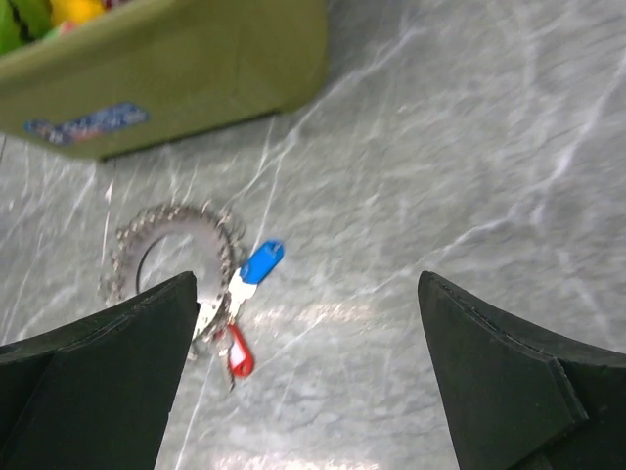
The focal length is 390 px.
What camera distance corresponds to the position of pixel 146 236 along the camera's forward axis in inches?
15.72

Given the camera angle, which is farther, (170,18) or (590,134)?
(590,134)

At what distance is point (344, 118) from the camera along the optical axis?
0.348 metres

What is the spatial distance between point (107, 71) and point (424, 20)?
26.9 cm

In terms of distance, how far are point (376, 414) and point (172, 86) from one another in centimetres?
29.6

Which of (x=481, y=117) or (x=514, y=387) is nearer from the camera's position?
(x=514, y=387)

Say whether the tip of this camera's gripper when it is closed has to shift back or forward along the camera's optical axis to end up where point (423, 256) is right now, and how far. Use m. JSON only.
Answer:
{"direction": "forward", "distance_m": 0.143}

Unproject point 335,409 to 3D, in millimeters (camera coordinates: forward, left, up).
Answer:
(286, -12, -132)

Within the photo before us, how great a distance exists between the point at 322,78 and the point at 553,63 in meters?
0.190

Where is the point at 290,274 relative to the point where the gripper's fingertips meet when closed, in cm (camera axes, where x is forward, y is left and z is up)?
(17.9, 2.0, -1.7)

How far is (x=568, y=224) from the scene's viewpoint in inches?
10.29

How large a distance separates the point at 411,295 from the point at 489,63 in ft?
0.654

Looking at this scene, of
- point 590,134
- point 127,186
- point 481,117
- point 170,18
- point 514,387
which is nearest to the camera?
point 514,387

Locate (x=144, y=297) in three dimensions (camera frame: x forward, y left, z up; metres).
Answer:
(0.115, 0.053, -0.019)

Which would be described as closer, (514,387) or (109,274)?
(514,387)

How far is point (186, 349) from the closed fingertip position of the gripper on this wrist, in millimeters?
50

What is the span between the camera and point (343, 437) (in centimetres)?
27.9

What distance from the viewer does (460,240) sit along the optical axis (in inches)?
11.21

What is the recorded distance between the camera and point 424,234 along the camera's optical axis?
29.5 centimetres

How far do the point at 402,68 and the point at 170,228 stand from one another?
0.270 metres

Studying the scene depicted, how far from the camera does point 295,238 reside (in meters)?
0.335

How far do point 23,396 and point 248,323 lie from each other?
27.1 centimetres

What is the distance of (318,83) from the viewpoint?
0.358 m

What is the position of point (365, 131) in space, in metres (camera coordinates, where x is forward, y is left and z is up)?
(0.337, -0.039, 0.089)

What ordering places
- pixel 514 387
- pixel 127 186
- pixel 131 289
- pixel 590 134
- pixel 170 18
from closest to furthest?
1. pixel 514 387
2. pixel 170 18
3. pixel 590 134
4. pixel 131 289
5. pixel 127 186

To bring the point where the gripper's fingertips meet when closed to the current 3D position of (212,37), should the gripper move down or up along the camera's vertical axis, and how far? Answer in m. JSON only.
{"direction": "up", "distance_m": 0.151}

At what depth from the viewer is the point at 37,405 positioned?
2.62 inches
